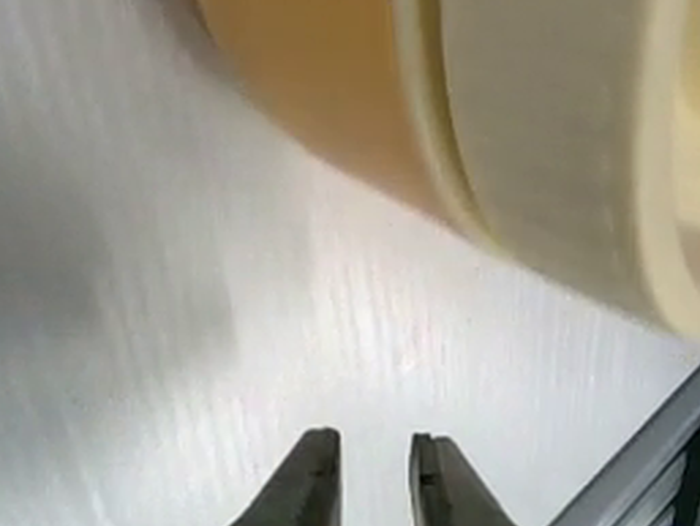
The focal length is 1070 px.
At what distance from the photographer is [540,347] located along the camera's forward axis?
25.4cm

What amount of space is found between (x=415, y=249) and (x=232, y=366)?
44 millimetres

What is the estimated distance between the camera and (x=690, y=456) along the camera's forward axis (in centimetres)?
38.6

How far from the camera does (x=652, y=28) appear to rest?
0.09 meters

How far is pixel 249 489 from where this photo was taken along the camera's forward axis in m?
0.19

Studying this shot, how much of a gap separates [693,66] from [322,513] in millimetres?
59

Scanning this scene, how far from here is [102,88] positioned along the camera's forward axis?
0.432 ft

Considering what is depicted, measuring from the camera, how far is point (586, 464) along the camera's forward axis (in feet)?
1.02

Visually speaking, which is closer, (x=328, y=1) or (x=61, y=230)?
(x=328, y=1)

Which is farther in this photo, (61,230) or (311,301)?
(311,301)

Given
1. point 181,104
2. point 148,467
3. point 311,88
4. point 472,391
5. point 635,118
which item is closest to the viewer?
point 635,118

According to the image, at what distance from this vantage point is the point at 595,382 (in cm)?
28.9

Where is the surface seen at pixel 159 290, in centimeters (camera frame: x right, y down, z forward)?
(-2.7, 0.4, 15.2)

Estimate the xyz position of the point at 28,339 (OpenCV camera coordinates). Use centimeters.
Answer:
(-4.1, 1.0, 13.8)

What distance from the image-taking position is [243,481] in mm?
185

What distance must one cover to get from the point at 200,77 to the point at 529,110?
0.185ft

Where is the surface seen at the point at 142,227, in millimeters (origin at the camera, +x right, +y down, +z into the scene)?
(-28, -5, 145)

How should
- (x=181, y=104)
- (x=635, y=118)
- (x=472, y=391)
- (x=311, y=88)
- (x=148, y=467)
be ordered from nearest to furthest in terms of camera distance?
(x=635, y=118) < (x=311, y=88) < (x=181, y=104) < (x=148, y=467) < (x=472, y=391)

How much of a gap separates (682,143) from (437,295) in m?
0.10

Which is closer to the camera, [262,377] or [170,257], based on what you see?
[170,257]

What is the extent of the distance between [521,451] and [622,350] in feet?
0.16

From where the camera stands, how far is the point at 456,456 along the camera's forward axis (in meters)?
0.13
